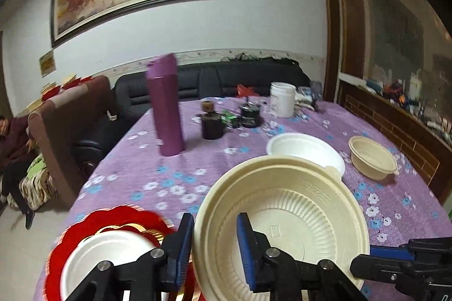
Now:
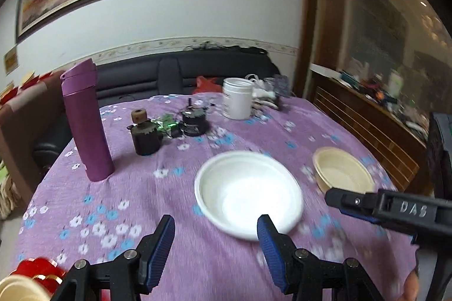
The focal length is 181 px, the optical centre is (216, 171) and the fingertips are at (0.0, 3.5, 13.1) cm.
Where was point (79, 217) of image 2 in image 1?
[154, 182]
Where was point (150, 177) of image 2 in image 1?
[221, 153]
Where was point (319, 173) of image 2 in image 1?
[354, 153]
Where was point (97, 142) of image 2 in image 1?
[175, 121]
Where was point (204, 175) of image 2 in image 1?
[272, 146]
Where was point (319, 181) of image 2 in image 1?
[354, 161]
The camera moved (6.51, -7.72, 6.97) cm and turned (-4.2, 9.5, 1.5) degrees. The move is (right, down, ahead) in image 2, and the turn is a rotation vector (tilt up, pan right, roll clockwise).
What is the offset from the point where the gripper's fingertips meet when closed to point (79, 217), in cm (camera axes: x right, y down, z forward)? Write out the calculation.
Same point in image 1: (154, 182)
Lens distortion: too large to triangulate
Depth ≈ 23.8 cm
Right of the camera ≈ -23.6 cm
Down from the camera ≈ 8.0 cm
From the fingertips = (right, down, depth) − fingertips = (-23.6, 8.0, 23.8) − (0.0, 3.5, 13.1) = (-23.6, 4.5, 10.7) cm
Would closing now pinch that exact spot? no
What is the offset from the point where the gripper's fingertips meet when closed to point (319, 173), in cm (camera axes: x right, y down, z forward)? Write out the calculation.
Same point in image 1: (354, 153)
Lens distortion: too large to triangulate
Depth ≈ 28.4 cm
Right of the camera ≈ 18.2 cm
Down from the camera ≈ 0.5 cm
From the fingertips = (right, down, depth) − fingertips = (18.2, 0.5, 28.4) − (0.0, 3.5, 13.1) = (18.2, -3.0, 15.3) cm
Would closing now pinch that exact spot? no
